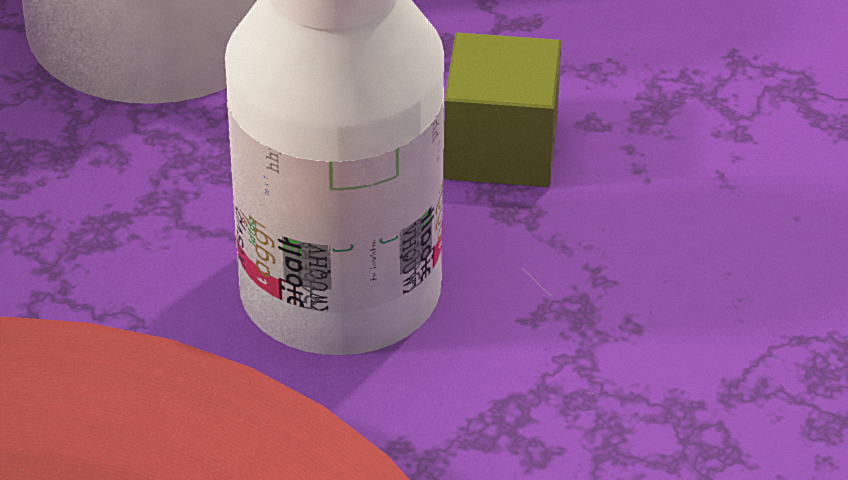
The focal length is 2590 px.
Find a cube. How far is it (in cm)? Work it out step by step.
Location: (501, 109)
Endpoints: (495, 182), (506, 36)
Size in the image = sqrt((506 - 495)^2 + (182 - 36)^2) = 146 px
True size: about 3.8 cm
Depth = focal length * true size / size in the image = 2590 * 3.8 / 146 = 67.4 cm
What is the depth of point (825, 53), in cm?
71.8
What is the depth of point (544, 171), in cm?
67.2
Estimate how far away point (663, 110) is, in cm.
70.0
